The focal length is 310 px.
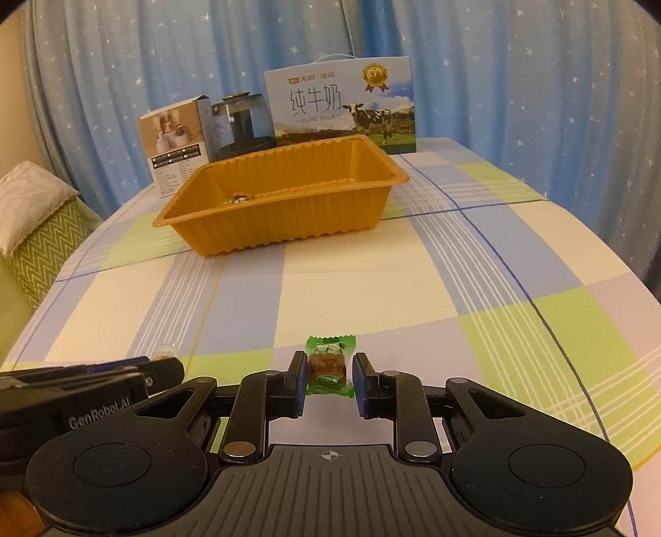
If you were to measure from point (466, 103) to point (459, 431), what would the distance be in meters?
0.81

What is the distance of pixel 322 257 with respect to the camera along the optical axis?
317mm

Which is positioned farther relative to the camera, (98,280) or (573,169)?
(573,169)

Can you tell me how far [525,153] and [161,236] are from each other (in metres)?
0.87

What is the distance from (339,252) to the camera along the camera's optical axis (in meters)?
0.32

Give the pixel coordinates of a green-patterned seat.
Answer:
(45,243)

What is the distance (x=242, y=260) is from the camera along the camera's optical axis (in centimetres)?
33.4

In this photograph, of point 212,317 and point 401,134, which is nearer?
point 212,317

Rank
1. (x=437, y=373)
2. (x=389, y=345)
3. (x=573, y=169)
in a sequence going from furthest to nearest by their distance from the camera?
(x=573, y=169) > (x=389, y=345) > (x=437, y=373)

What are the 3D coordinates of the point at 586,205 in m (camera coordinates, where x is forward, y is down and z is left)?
(0.735, -0.267, -0.846)

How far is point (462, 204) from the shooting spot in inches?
14.59

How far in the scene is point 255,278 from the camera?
304mm

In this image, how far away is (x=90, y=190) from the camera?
42.28 inches

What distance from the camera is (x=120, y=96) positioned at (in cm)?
79.5

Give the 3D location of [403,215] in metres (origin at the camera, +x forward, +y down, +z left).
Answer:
(0.365, -0.086, -0.089)

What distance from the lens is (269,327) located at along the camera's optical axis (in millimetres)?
249

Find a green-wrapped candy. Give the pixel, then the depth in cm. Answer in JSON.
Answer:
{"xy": [328, 367], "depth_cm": 13.8}

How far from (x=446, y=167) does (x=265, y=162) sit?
308 millimetres

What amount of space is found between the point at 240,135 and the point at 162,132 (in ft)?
0.53
